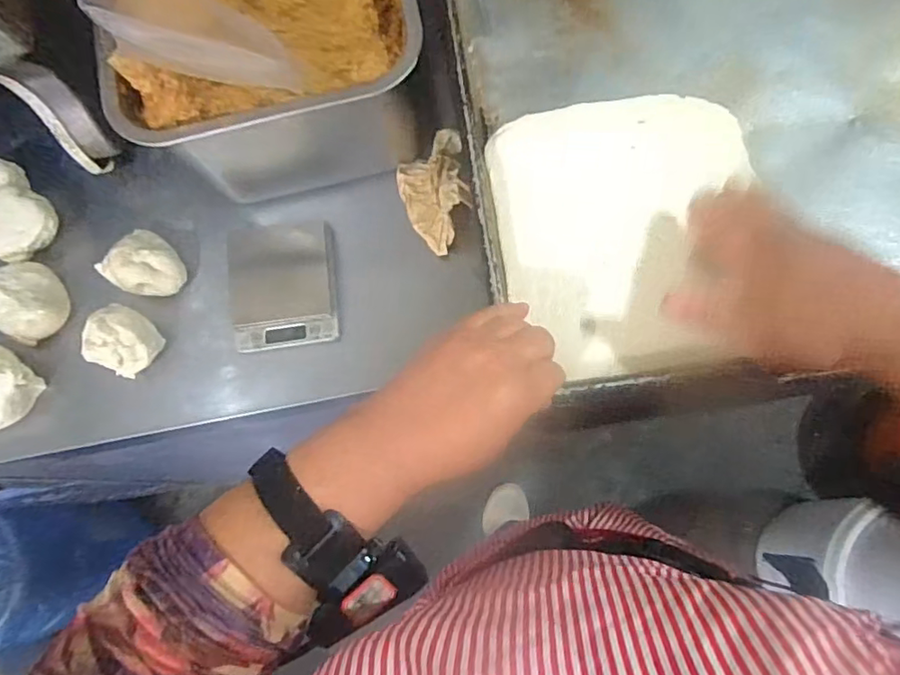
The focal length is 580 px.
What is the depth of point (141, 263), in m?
0.562
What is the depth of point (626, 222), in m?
0.393
